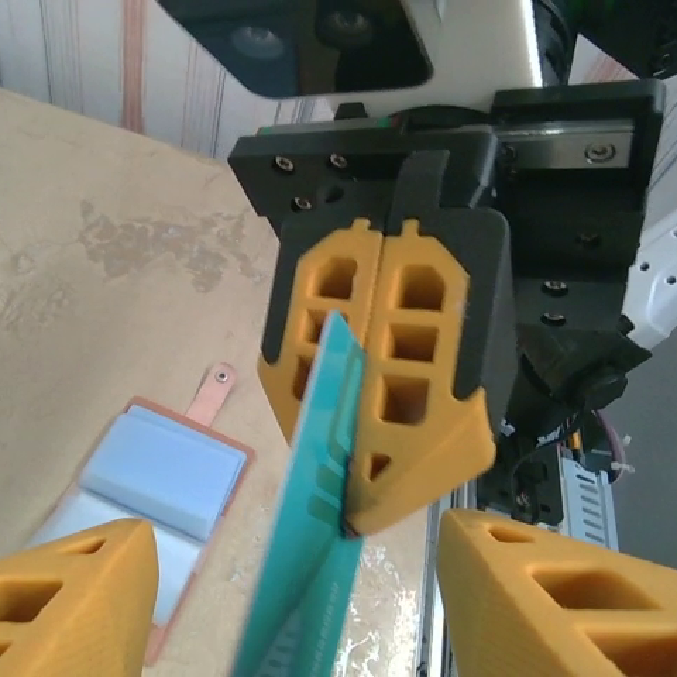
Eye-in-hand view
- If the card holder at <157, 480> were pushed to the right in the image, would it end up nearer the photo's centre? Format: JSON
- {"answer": "yes"}
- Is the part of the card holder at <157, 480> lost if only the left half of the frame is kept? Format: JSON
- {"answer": "no"}
